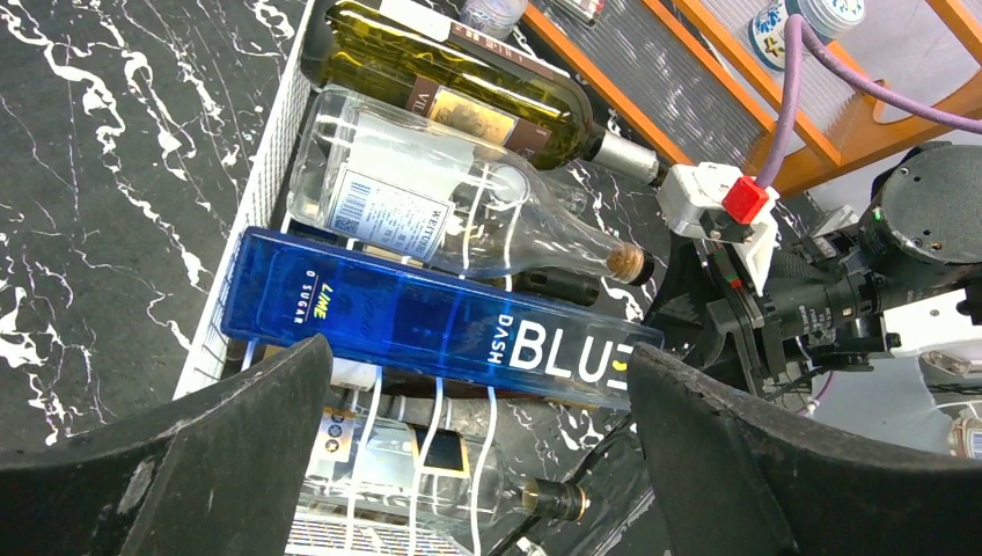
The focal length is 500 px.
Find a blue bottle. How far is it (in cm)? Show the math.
Location: (430, 319)
Endpoints: (431, 374), (450, 277)
Span in pixels = sqrt((450 - 431)^2 + (374 - 277)^2) = 99 px
Actual span ≈ 5.8 cm
Distance = focal length * actual span / span in pixels = 500 * 5.8 / 99 = 29.3 cm
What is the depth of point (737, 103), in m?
0.695
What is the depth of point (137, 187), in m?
0.399
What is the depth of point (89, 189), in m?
0.386
